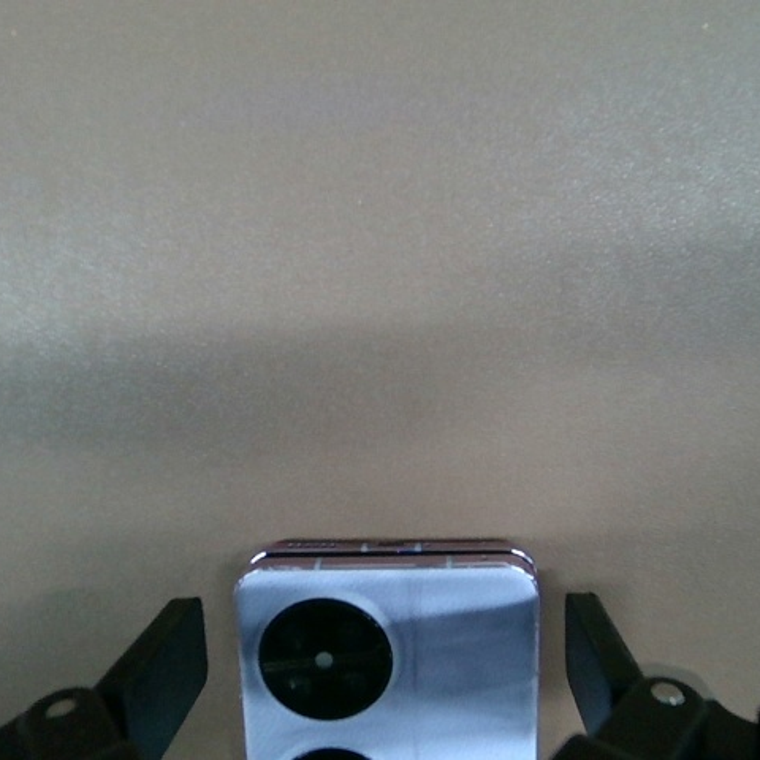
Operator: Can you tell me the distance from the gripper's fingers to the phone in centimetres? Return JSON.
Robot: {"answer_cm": 2.2}
